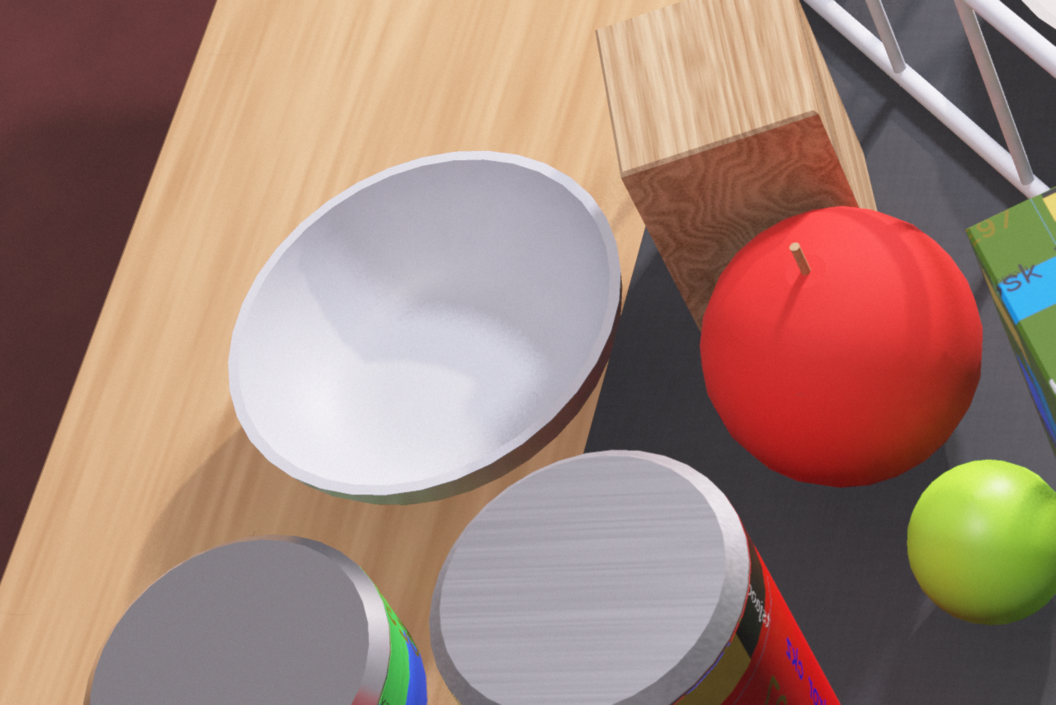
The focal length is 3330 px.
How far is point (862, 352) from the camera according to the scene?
0.804 m

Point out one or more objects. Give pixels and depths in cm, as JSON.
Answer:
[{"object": "ball", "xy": [986, 542], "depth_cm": 78.5}, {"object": "block", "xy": [725, 130], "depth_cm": 83.0}]

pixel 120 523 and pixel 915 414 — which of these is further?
pixel 120 523

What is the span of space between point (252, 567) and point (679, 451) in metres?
0.116

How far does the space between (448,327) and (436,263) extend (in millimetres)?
21

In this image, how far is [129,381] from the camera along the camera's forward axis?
962 millimetres

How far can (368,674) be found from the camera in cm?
82.9

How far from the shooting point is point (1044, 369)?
594 millimetres

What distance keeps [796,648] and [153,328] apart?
29.0 cm

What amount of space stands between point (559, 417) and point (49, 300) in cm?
134.4

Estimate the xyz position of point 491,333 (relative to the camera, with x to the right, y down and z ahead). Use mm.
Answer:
(-10, -5, 919)

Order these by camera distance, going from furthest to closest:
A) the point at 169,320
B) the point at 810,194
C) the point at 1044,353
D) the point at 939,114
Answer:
the point at 169,320 > the point at 939,114 > the point at 810,194 > the point at 1044,353

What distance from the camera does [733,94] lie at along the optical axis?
836 millimetres

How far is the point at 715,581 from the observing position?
0.715m

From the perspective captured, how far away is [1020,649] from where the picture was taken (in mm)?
808

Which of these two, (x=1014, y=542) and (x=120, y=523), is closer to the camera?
(x=1014, y=542)

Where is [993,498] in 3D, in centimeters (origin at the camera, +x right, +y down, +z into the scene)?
(11.0, 3.4, 78.9)

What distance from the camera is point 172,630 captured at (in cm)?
85.8
